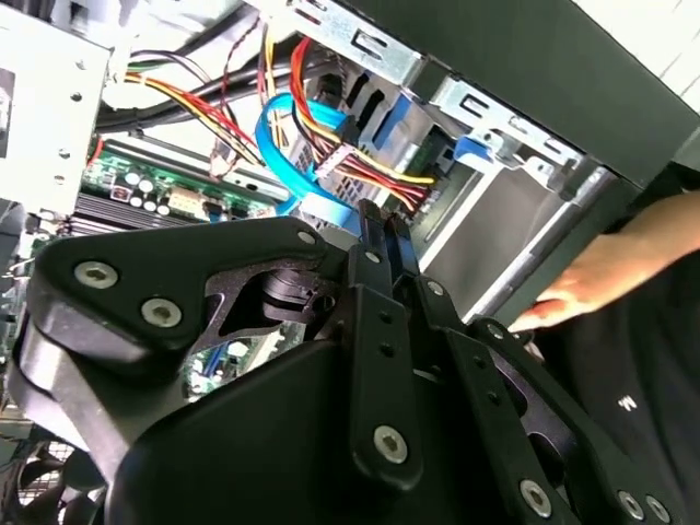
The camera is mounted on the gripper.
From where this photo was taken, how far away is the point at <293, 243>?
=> It's about 107 millimetres away.
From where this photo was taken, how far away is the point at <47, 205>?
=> It's about 148 millimetres away.
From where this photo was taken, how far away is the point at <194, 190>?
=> It's about 316 millimetres away.
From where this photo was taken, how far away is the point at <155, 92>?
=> It's about 278 millimetres away.
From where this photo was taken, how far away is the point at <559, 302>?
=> It's about 471 millimetres away.
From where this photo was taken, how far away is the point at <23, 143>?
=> It's about 134 millimetres away.
